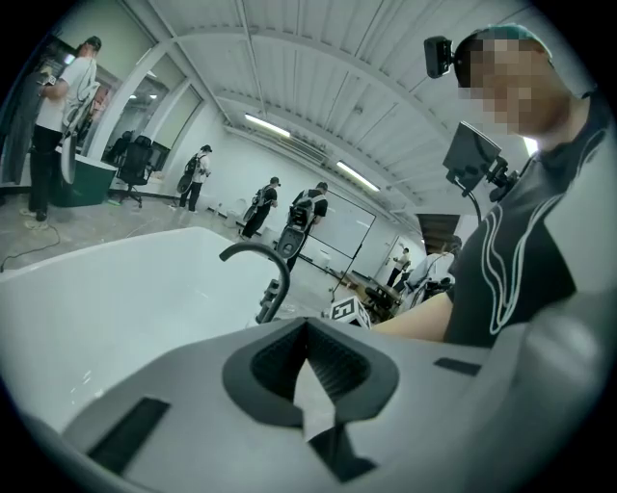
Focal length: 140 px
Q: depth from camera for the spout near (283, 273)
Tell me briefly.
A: 36 cm from the camera.
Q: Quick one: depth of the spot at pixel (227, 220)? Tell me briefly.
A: Roughly 337 cm.
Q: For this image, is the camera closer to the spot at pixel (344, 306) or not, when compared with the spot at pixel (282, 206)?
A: Yes
